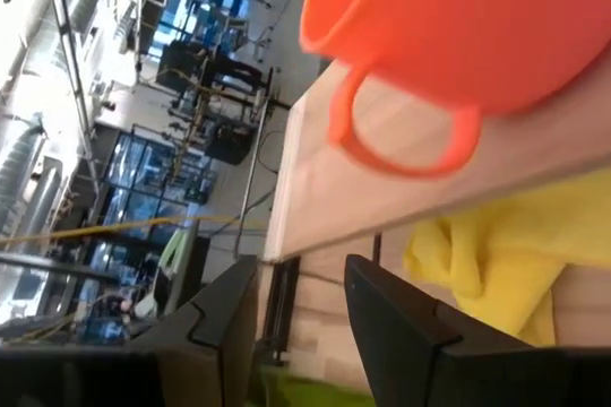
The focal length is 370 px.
(1) Which side should I shove the yellow cloth seen at x=495, y=250 from, left or right, so it slides out of the frame across the closer side edge? Answer in JSON.
Solution: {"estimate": "left"}
(2) Of the gripper's left or right sides in the wrist camera view, which one lacks the handle seen at x=467, y=117? Answer in JSON.
Solution: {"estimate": "left"}
(3) Which side of the image centre is crowded by the handle seen at x=467, y=117, right or left? Answer in JSON.
Solution: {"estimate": "right"}
(4) What sign is the orange mug seen at x=480, y=54's horizontal offset from centre if rightward counts as positive, positive or negative? Answer in JSON.
Solution: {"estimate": "positive"}
